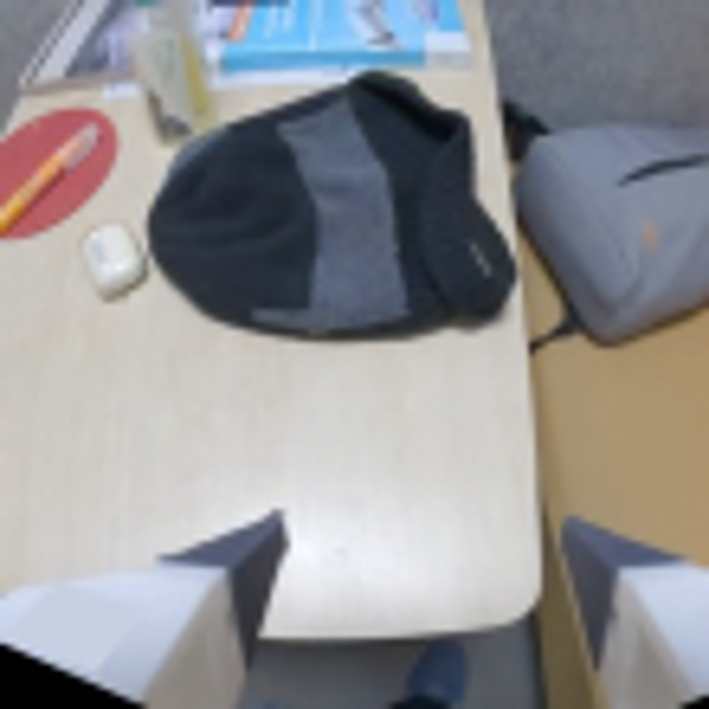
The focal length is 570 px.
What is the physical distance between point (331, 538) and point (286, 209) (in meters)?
0.229

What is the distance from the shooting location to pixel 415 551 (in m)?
0.318

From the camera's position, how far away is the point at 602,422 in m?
0.645

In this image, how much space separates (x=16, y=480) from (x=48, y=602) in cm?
31.9

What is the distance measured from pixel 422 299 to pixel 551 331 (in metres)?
0.397

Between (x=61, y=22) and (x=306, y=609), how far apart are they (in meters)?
0.719

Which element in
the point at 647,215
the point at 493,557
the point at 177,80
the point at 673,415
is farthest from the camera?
the point at 673,415

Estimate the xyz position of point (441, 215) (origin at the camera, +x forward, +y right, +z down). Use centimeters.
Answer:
(36.8, 5.8, -9.3)

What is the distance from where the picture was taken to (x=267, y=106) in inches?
19.58

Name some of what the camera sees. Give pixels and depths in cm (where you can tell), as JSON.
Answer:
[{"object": "clear plastic bottle", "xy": [177, 54]}, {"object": "long pale wooden table", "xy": [209, 422], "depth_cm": 35.6}, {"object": "round red disc", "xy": [29, 145], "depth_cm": 48.5}, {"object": "grey backpack", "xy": [641, 228], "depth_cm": 59.1}]

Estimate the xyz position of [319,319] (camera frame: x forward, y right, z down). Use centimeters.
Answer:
(36.3, -2.3, -2.2)

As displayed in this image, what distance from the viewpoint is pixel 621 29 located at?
2.085ft

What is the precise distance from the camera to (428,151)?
1.389 feet

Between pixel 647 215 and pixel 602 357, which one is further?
pixel 602 357

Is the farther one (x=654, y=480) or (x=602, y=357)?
(x=602, y=357)

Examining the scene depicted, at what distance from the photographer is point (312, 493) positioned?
0.335 meters

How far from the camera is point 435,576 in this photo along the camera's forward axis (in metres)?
0.310

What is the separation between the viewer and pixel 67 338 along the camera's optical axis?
0.385 m
